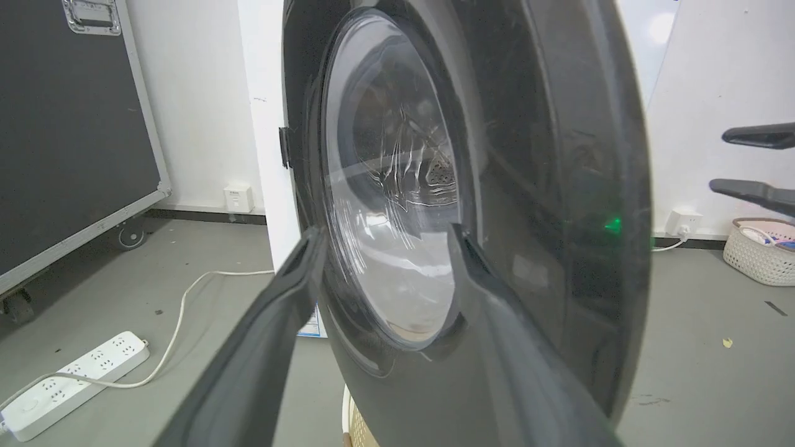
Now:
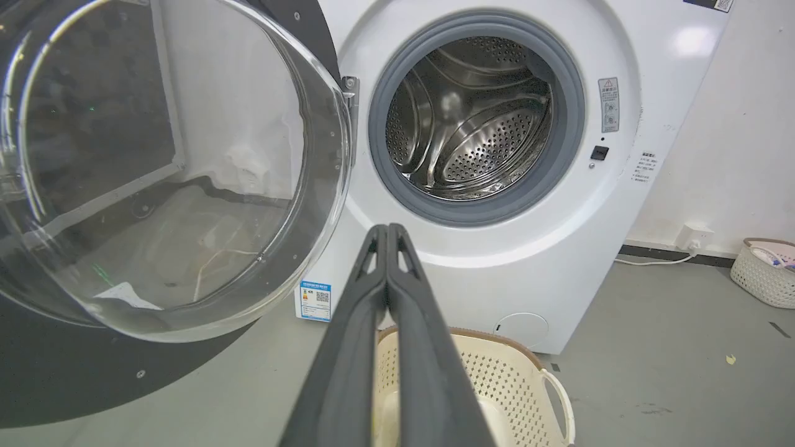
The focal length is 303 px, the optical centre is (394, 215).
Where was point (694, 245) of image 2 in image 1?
[683, 230]
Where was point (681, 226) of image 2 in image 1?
[669, 212]
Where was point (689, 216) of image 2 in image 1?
[676, 202]
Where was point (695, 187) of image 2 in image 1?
[679, 172]
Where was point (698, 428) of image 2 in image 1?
[698, 415]
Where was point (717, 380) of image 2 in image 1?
[714, 365]
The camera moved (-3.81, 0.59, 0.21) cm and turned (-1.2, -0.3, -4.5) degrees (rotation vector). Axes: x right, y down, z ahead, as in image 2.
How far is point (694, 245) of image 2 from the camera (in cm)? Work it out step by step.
In image 1: (683, 230)
Lens distortion: too large to triangulate
Depth by eye: about 105.7 cm
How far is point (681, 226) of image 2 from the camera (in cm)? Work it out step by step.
In image 1: (669, 212)
Lens distortion: too large to triangulate
Depth by eye: about 107.2 cm
